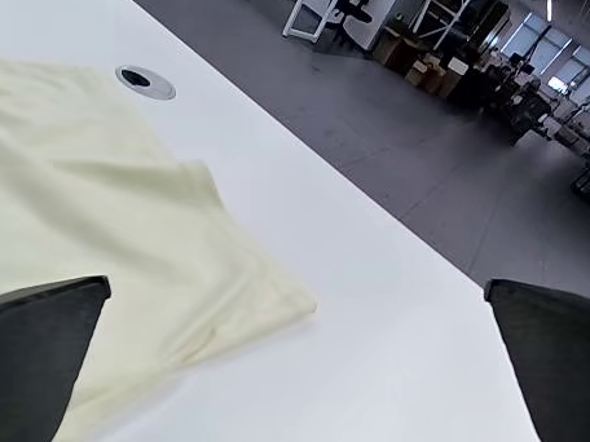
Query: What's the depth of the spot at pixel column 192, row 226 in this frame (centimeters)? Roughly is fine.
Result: Approximately 29 centimeters
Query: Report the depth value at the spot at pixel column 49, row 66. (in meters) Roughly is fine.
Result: Approximately 0.36 meters
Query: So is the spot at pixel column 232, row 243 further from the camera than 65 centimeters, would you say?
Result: No
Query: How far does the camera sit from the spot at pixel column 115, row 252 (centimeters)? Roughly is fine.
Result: Approximately 24 centimeters
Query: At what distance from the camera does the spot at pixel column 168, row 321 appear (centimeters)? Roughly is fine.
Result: Approximately 22 centimeters
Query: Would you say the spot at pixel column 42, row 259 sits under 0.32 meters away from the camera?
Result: Yes
